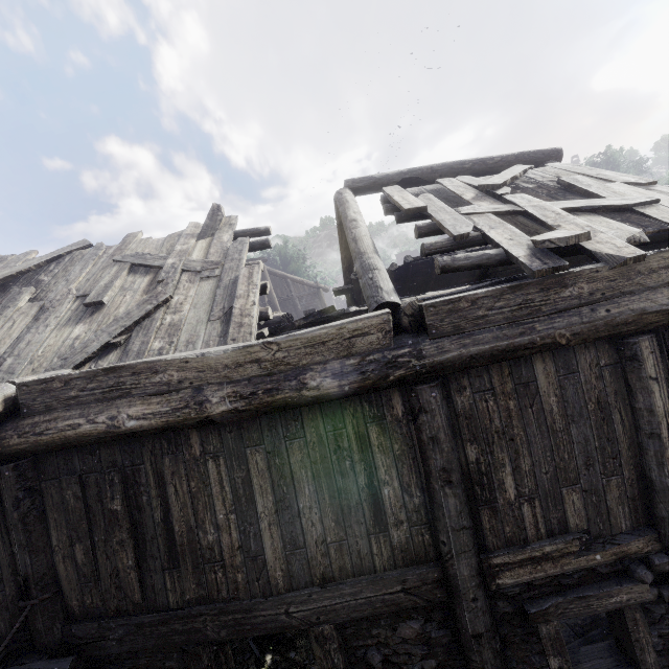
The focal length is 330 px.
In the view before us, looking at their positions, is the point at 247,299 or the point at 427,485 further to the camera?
the point at 247,299

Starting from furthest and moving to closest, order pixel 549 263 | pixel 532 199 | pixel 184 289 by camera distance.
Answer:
pixel 184 289 > pixel 532 199 > pixel 549 263

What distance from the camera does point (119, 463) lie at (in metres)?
3.86

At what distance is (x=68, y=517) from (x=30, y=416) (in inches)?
48.7

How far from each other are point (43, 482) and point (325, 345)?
3.60 m

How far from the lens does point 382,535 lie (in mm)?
3812

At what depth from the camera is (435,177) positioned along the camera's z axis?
8031mm

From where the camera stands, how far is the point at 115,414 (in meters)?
3.72

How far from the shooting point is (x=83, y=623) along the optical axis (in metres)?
3.87

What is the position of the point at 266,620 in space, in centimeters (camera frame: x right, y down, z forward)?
(-78, 327, 383)

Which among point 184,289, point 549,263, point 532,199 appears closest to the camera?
point 549,263

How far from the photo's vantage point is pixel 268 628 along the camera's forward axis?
383cm

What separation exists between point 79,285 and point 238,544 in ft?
19.3

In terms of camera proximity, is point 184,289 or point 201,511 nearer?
point 201,511

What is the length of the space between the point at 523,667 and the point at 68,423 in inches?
229

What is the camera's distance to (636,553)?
12.3 feet

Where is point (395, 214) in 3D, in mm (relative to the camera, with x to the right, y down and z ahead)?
(1103, -2159, 6035)

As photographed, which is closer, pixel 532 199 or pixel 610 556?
pixel 610 556

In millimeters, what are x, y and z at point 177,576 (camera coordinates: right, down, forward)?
(-1821, 2800, 3871)

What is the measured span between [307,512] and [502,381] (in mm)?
2667

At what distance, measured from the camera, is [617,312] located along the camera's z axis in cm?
360

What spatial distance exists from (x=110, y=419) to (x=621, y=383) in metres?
5.69

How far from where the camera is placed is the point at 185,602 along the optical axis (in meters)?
3.87
